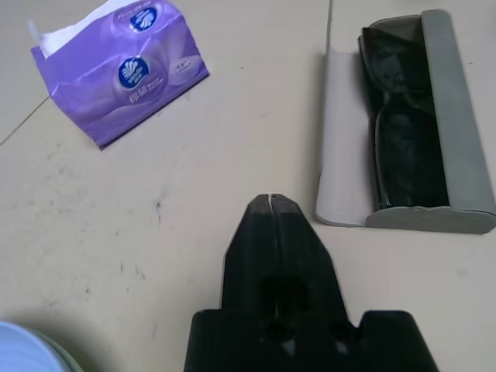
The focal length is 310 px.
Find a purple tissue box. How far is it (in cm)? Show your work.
Location: (135, 58)
Edge pixels: (56, 103), (193, 40)
Size in pixels = sqrt((193 - 56)^2 + (103 - 40)^2) = 151 px
True size: about 11.4 cm
Depth = focal length * true size / size in pixels = 310 * 11.4 / 151 = 23.4 cm
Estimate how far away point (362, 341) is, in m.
0.057
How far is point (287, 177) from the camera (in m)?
0.197
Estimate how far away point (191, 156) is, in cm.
23.0
